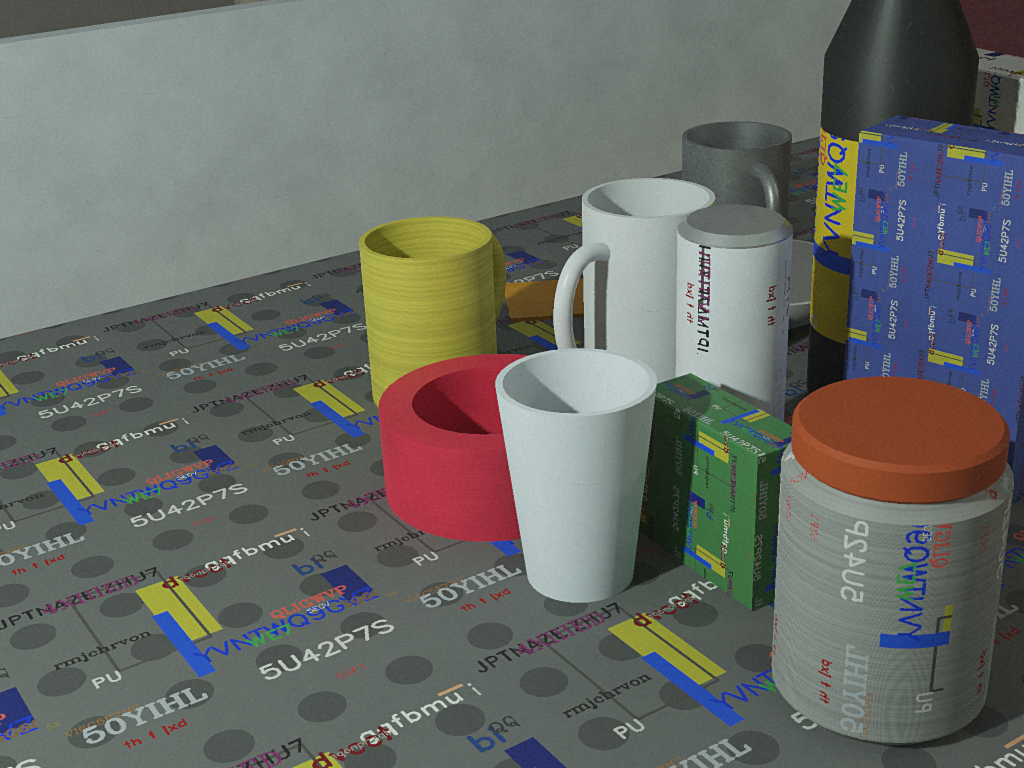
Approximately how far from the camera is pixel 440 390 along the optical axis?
714mm

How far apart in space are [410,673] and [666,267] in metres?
0.278

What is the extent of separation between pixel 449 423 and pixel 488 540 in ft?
0.293

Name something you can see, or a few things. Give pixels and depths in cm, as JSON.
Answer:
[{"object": "mug", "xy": [429, 293], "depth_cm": 74.3}, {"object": "can", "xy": [735, 301], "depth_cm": 63.9}]

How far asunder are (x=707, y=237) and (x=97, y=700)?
327 millimetres

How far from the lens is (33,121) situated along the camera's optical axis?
0.975 metres

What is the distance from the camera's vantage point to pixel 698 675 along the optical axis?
558mm

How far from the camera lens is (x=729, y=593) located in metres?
0.607

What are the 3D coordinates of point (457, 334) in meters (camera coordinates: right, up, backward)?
(-0.029, 0.027, -0.757)

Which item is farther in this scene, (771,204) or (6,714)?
(771,204)

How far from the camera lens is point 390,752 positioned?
0.523 meters

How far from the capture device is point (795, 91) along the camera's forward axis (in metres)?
1.375

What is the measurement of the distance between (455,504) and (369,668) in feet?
0.344

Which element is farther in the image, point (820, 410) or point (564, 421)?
point (564, 421)

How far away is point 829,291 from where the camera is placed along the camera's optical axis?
2.447 feet

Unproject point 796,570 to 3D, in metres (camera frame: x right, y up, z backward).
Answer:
(0.103, -0.067, -0.505)

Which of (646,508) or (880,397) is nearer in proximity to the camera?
(880,397)

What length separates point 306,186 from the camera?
1110 millimetres
